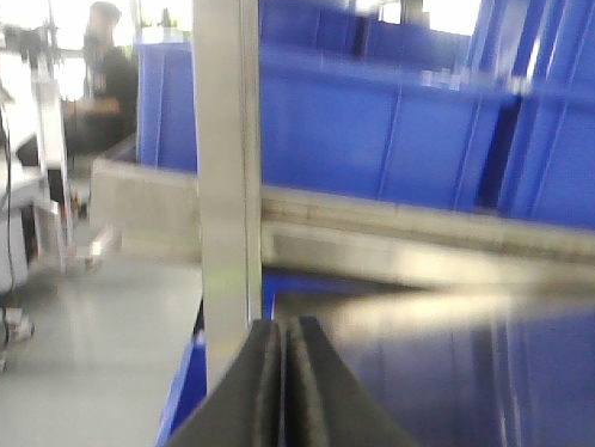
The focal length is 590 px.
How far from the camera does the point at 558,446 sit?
394mm

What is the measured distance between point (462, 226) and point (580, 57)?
0.765 feet

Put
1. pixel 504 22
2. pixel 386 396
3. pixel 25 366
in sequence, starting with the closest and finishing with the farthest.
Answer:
pixel 386 396 → pixel 504 22 → pixel 25 366

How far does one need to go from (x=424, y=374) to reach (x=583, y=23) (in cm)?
45.1

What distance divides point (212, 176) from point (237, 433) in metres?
0.53

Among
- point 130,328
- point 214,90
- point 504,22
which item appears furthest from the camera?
point 130,328

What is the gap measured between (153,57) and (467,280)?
1.449 feet

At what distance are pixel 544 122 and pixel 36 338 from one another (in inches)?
84.08

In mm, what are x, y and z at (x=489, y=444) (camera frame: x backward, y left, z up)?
(-396, -126, -145)

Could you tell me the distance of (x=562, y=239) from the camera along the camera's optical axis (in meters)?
0.70

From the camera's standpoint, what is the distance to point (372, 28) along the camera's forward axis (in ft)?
3.26

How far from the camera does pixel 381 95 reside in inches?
28.25

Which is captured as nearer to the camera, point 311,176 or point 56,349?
point 311,176

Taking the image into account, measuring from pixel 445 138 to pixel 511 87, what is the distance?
0.325 ft

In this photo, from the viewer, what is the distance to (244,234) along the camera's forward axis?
0.62 metres

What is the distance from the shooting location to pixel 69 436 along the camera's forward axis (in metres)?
1.72

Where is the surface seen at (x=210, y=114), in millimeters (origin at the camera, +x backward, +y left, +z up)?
(-583, 87, 109)

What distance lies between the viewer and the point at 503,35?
82.0cm

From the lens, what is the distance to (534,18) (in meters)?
0.72

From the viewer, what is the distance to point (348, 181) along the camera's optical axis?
75.6 centimetres

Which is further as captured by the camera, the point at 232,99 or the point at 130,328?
the point at 130,328

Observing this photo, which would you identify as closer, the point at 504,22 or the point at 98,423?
the point at 504,22

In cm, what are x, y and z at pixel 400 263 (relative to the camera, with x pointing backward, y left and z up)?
(-65.0, -11.3, -4.4)
